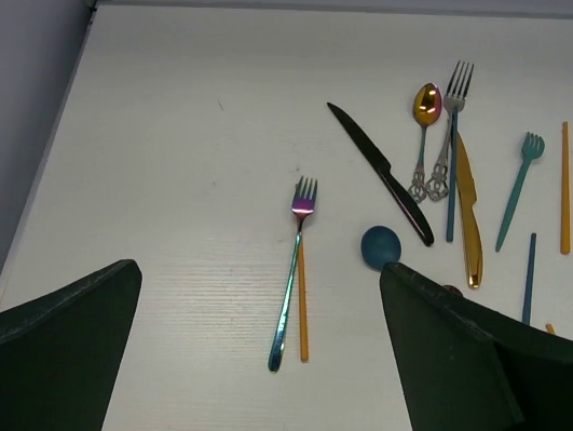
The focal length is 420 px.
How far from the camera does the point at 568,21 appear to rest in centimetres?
61.9

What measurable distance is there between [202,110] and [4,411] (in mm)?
475

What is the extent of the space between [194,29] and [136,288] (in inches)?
20.87

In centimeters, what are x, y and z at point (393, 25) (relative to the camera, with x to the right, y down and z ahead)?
(15.2, -27.0, 60.4)

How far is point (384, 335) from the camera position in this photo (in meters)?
0.393

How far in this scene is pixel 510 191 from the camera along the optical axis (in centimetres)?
47.5

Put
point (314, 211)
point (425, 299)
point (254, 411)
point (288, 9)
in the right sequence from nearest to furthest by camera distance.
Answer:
point (425, 299) → point (254, 411) → point (314, 211) → point (288, 9)

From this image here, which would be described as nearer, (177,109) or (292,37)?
(177,109)

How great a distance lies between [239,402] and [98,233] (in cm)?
22.3

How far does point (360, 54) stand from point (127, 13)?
0.339m

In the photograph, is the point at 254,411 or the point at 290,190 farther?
the point at 290,190

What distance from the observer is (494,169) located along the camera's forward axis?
48.9 cm

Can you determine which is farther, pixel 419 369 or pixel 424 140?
pixel 424 140

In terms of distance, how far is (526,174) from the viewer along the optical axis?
1.595 ft

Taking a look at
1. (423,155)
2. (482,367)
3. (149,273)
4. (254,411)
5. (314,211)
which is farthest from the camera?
(423,155)

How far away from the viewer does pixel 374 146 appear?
0.494 meters

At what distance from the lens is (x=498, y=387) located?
0.073 meters

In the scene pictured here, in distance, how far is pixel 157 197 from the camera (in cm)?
45.6

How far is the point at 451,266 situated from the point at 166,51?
0.449m

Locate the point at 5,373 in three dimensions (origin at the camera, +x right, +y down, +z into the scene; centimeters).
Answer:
(-5.2, 2.9, 7.5)

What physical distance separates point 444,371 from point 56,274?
1.349 ft

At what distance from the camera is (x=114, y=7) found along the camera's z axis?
0.608 meters

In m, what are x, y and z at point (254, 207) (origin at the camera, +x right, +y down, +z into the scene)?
(-0.035, -0.008, 0.454)
